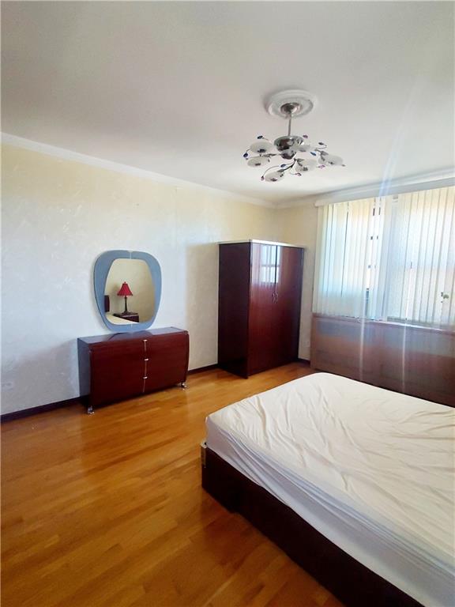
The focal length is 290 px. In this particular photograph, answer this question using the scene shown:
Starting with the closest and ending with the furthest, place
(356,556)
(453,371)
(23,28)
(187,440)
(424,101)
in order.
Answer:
(356,556), (23,28), (424,101), (187,440), (453,371)

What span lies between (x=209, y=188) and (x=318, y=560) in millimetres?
3897

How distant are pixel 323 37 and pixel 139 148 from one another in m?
1.84

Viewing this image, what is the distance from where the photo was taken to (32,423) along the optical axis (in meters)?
2.68

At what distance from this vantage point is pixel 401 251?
11.3ft

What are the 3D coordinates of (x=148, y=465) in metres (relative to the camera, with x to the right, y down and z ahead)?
(-0.58, 1.20, 2.13)

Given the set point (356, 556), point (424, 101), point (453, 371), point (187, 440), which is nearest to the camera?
point (356, 556)

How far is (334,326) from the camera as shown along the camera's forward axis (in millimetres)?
4074

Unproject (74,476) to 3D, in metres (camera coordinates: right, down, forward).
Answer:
(-1.07, 1.21, 2.02)

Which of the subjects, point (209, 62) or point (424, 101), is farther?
point (424, 101)

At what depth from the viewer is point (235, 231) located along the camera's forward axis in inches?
173

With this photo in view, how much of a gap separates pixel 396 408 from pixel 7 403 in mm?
3311

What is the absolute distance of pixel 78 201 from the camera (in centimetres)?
293

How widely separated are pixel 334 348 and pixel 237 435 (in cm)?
280

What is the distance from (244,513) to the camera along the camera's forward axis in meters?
1.68

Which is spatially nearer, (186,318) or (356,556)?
(356,556)

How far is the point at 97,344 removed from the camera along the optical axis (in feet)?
9.31

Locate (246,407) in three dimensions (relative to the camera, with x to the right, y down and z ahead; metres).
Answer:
(0.13, 0.72, 2.01)

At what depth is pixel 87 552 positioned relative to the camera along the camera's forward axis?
147 centimetres

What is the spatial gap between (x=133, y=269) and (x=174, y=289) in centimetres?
60

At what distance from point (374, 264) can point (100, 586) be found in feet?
12.7

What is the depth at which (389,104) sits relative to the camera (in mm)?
1912

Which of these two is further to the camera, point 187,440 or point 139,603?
point 187,440
